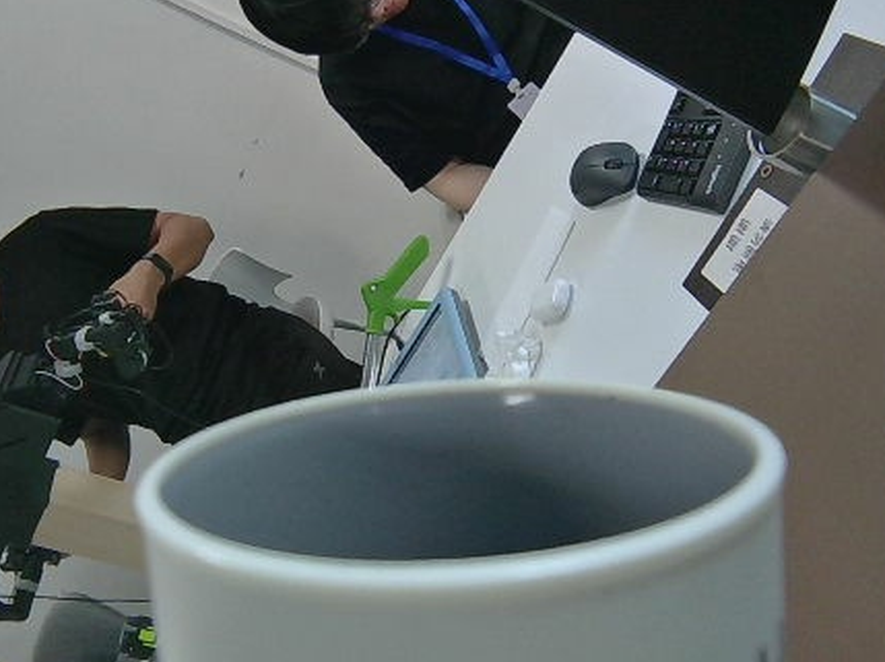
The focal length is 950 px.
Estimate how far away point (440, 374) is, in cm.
122.7
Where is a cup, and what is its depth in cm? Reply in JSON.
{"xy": [454, 578], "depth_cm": 9.1}
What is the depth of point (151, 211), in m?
1.900
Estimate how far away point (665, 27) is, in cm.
59.4
